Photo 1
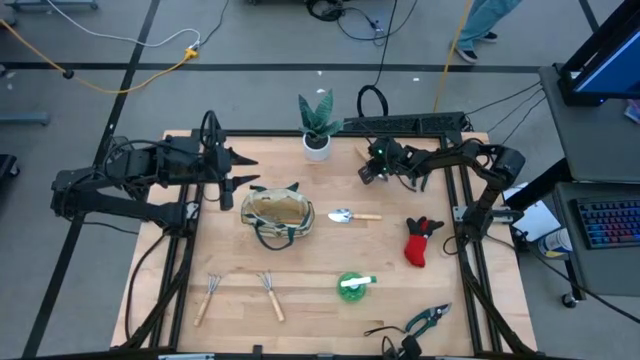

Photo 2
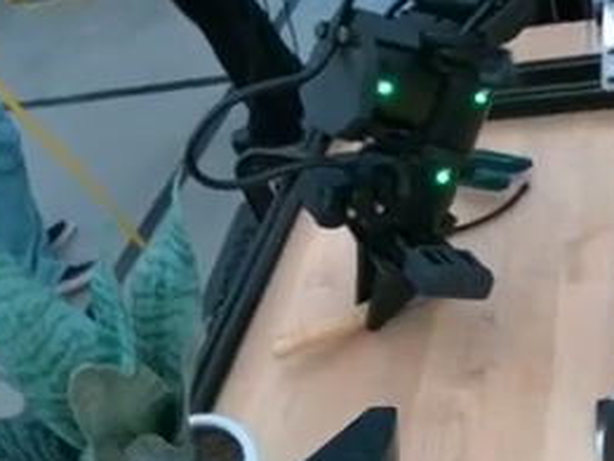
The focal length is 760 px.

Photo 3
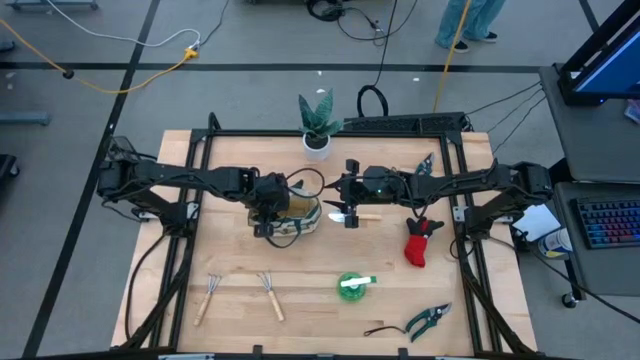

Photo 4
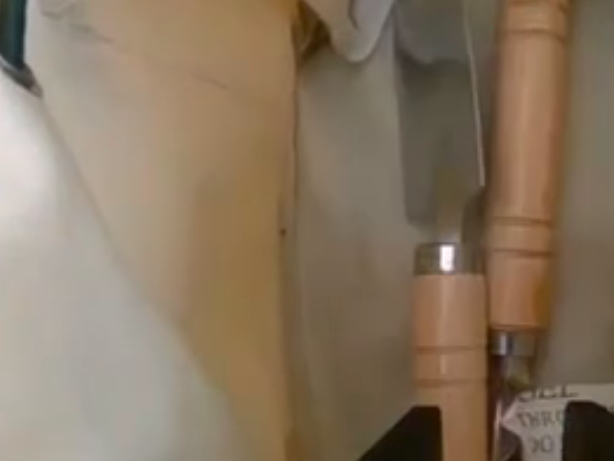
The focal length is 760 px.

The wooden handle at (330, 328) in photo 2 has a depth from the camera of 59.0 cm.
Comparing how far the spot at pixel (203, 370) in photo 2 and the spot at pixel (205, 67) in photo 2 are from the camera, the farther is the spot at pixel (205, 67) in photo 2.
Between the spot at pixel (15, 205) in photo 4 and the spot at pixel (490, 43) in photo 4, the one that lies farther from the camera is the spot at pixel (490, 43) in photo 4.
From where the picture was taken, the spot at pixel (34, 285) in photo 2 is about 42.8 cm away.
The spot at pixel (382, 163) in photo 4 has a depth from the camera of 18.1 cm.
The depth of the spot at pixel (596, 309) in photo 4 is 16.7 cm.
